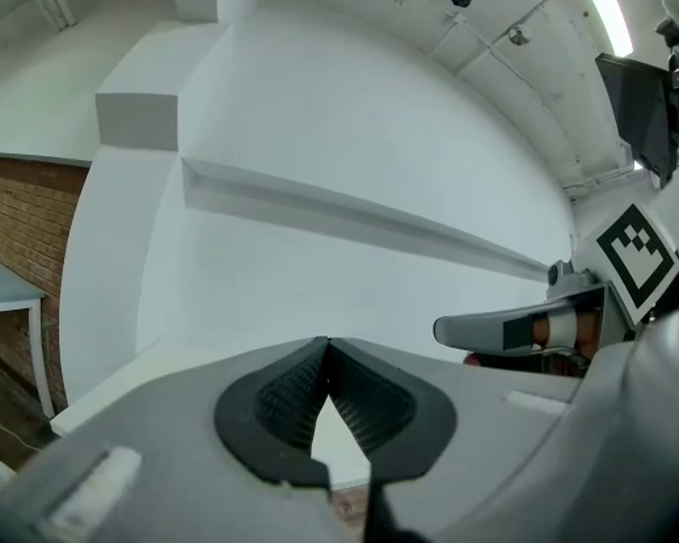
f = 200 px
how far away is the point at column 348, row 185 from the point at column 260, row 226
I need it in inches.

About 15.5 inches

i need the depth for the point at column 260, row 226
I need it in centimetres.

About 75.5 centimetres

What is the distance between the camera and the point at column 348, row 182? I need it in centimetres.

About 72.5 centimetres

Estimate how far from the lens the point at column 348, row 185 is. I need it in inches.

About 28.6 inches

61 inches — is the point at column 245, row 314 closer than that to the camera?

Yep

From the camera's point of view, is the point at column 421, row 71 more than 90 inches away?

Nope

